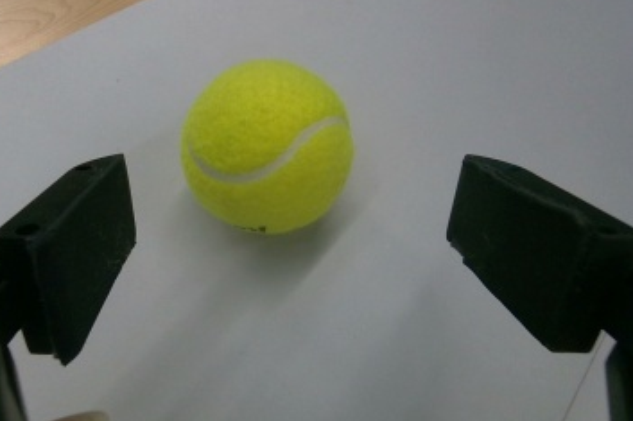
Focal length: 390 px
1. Can you tell how far the ball at (269, 142) is from the camera?
12.2 centimeters
2. To grasp the ball at (269, 142), what opening width is needed?
6.0 centimeters
